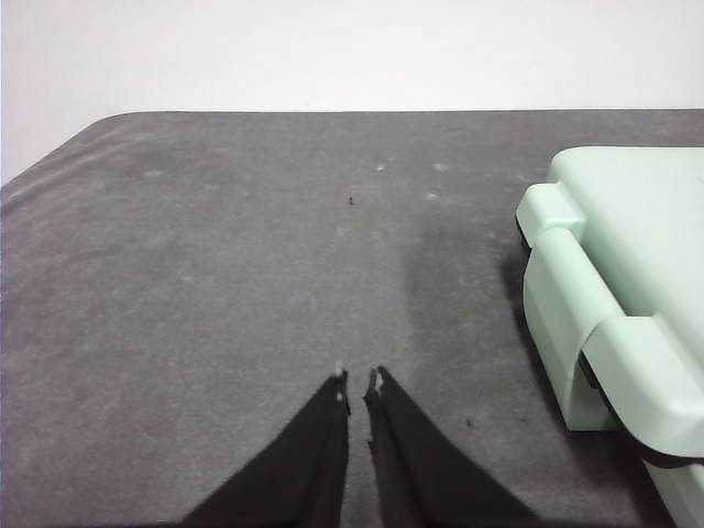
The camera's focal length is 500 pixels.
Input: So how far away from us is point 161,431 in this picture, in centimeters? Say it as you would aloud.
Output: twenty-five centimetres
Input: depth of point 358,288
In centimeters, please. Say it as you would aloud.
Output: thirty-five centimetres
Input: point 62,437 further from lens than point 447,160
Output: no
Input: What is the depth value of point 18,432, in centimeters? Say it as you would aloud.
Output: twenty-five centimetres
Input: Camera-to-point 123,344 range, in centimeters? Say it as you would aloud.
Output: thirty centimetres
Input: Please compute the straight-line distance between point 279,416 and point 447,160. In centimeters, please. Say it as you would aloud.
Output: thirty-seven centimetres
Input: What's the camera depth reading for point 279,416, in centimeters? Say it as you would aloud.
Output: twenty-five centimetres
